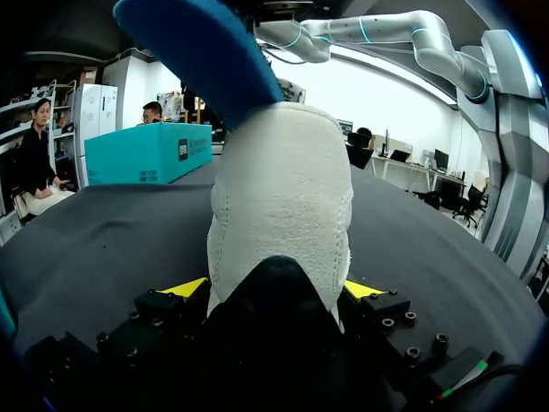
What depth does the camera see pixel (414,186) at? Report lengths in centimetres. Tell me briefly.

Roughly 341.5cm from the viewpoint.

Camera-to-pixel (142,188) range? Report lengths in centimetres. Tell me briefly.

Around 33.8cm.

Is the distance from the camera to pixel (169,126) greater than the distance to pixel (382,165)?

No

